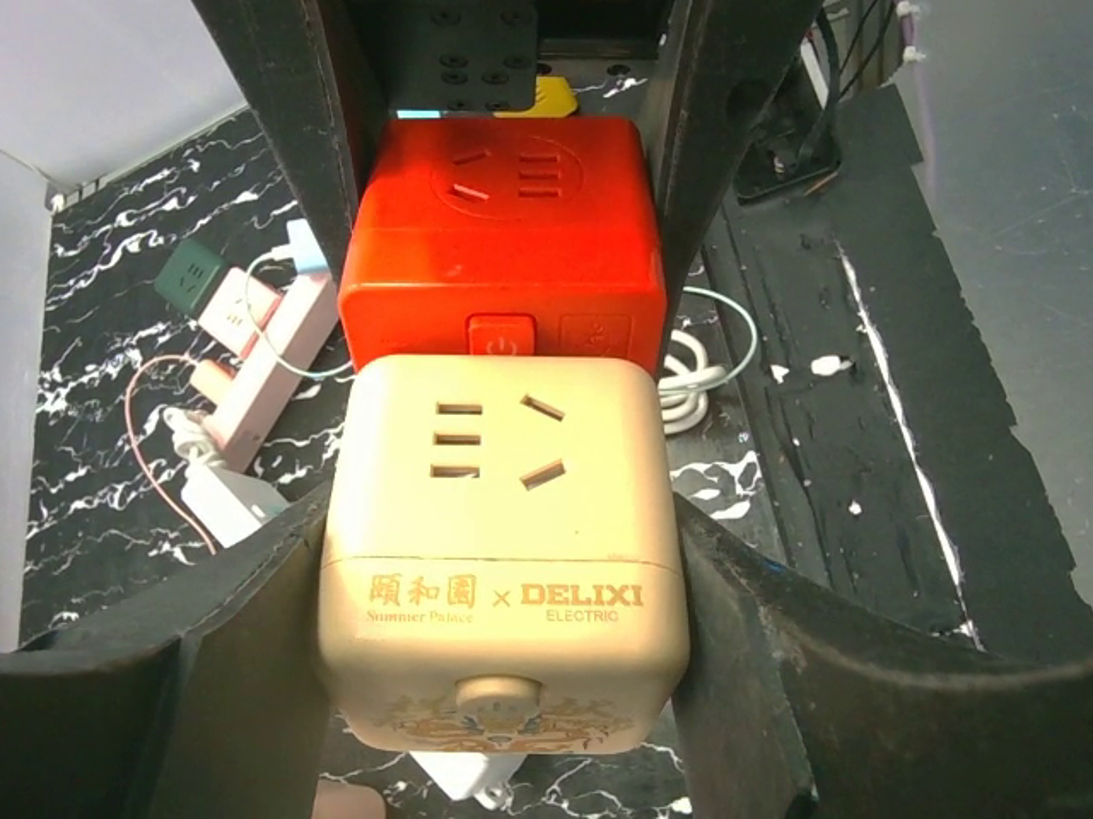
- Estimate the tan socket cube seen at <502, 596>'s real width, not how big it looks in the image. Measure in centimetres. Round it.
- about 5 centimetres
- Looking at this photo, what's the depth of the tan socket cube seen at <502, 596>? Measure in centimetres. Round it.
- about 10 centimetres
